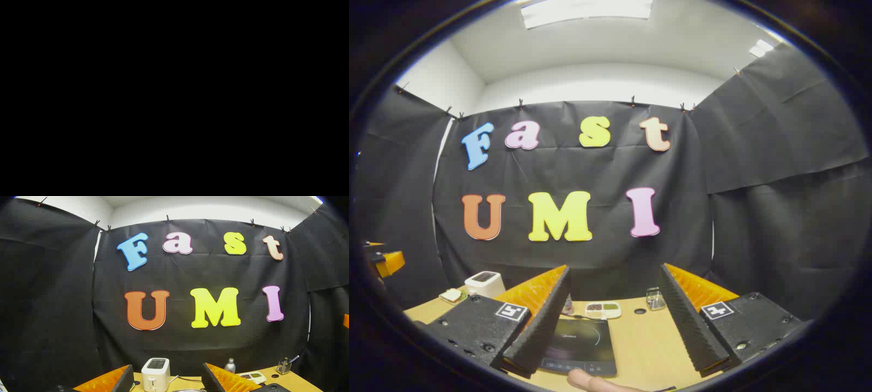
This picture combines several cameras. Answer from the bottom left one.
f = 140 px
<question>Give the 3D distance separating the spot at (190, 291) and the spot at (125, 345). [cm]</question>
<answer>Roughly 60.3 cm in a straight line.</answer>
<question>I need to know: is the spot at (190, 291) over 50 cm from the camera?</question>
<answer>yes</answer>
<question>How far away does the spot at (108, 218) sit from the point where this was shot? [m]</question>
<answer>The depth is 1.319 m.</answer>
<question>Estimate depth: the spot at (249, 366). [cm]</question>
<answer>Somewhere near 72.3 cm.</answer>
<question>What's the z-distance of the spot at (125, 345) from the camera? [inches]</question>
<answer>32.2 in from the camera.</answer>
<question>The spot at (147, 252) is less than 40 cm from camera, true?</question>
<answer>no</answer>
